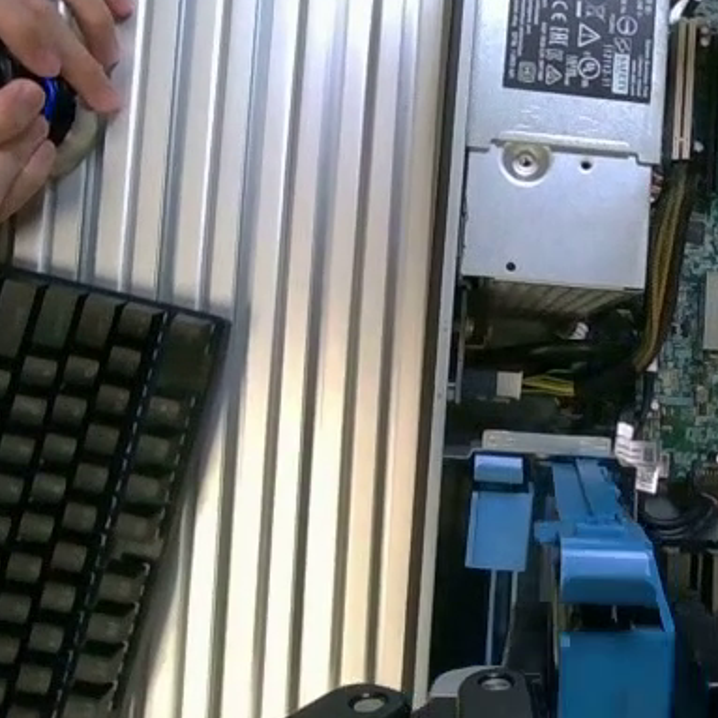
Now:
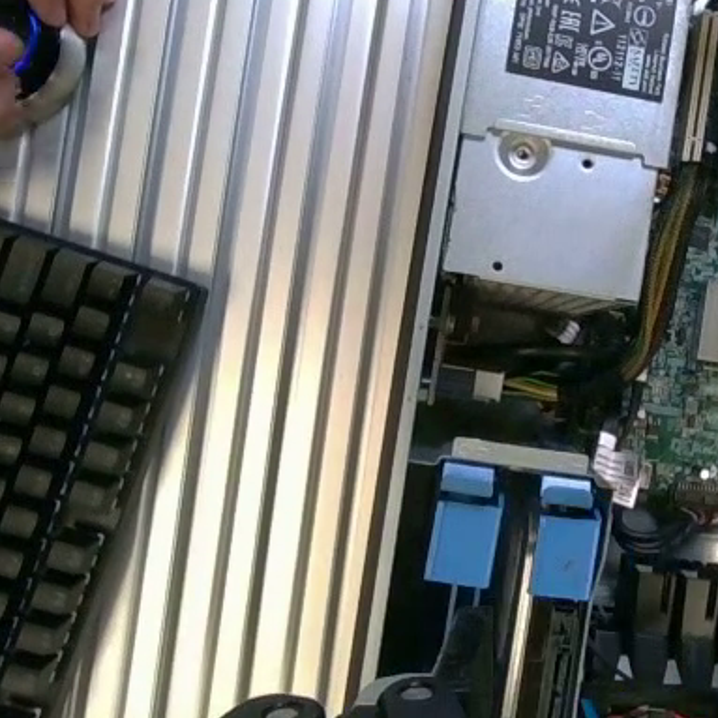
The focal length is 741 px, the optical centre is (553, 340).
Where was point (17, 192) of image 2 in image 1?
[43, 244]
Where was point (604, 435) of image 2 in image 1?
[622, 425]
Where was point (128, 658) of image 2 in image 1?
[180, 680]
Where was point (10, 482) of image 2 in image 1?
[58, 519]
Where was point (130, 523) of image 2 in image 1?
[173, 551]
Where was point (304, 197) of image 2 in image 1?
[315, 227]
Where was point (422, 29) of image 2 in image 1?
[414, 60]
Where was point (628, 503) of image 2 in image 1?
[651, 489]
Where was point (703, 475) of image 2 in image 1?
out of view
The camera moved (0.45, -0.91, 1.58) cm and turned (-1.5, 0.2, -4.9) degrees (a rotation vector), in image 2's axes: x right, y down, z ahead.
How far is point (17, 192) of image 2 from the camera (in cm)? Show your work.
Same point in image 1: (43, 244)
Lens distortion: too large to triangulate
Depth ≈ 36.1 cm
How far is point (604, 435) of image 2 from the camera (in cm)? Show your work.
Same point in image 1: (622, 425)
Lens distortion: small
Without the rotation = (622, 425) rotated by (1.5, -0.2, 4.9) degrees = (613, 411)
Parallax in y = 411 − 435 = -24 px
Pixels from centre = 411 − 340 = 71 px
Depth = (focal length × move down − pixels from centre × move ahead) / parallax = (741 × (-0.91) − 71 × 1.58) / (-24) = (-674.31 − 112.18) / (-24) = -786.49 / (-24) = 32.8 cm
